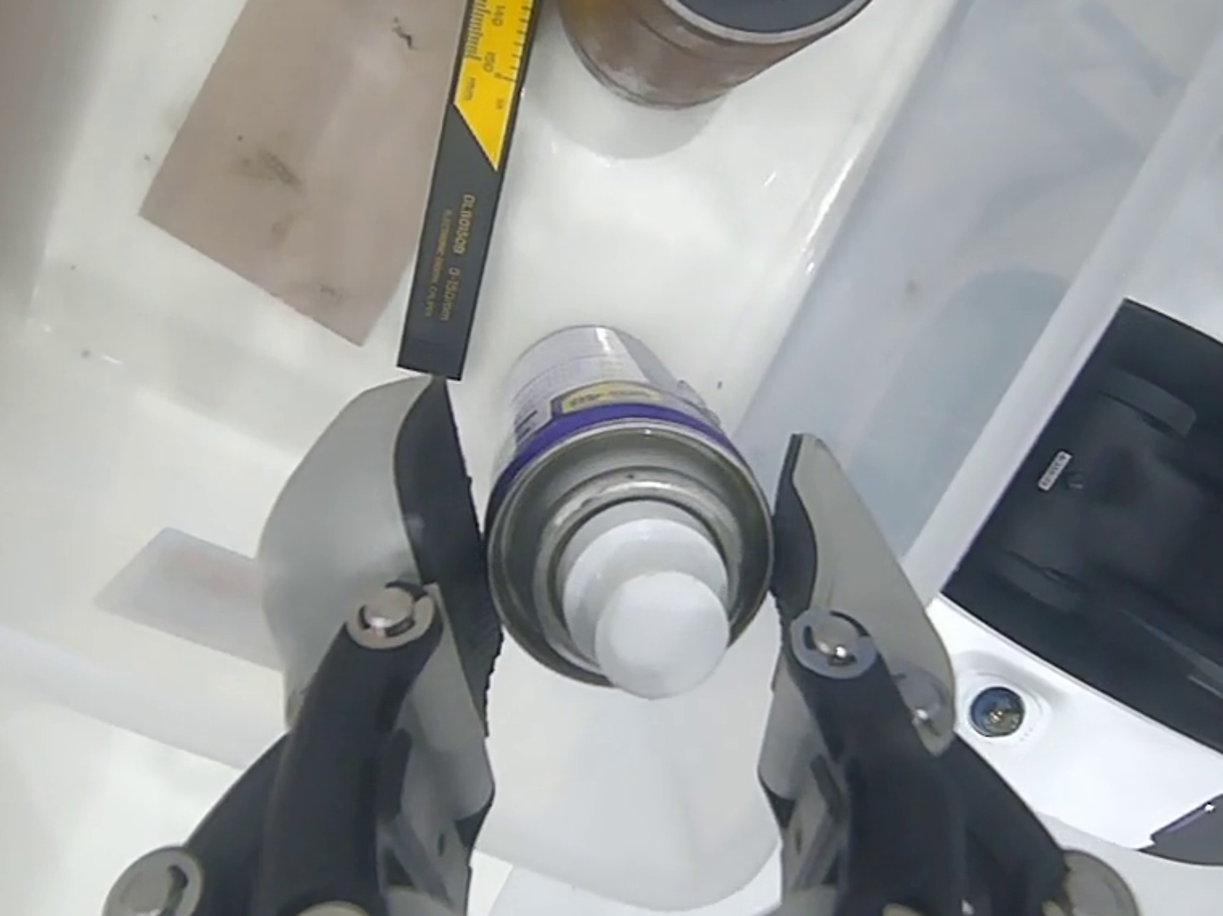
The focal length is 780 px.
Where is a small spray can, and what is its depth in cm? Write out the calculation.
Pixel: (626, 518)
Opposite edges: (492, 488), (771, 536)
Span in pixels = √((771 - 492)² + (536 - 488)²) = 283 px
Actual span ≈ 4.2 cm
Depth = focal length · actual span / span in pixels = 780 · 4.2 / 283 = 11.6 cm
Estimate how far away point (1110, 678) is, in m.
0.694
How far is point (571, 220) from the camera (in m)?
0.191
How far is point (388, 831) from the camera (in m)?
0.075
